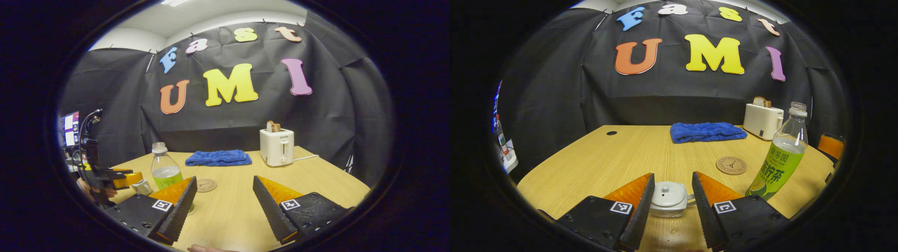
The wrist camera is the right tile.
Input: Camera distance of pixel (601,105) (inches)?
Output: I'd estimate 25.5in.
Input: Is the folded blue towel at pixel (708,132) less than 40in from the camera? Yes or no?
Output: yes
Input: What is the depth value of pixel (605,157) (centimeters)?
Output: That's 30.8cm.
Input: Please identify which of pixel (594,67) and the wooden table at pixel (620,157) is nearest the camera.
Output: The wooden table at pixel (620,157) is closer to the camera.
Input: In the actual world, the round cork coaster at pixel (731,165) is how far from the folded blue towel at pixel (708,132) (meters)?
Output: Estimated: 0.193m.
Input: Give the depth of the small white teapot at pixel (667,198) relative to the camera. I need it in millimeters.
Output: The small white teapot at pixel (667,198) sits about 115mm away.
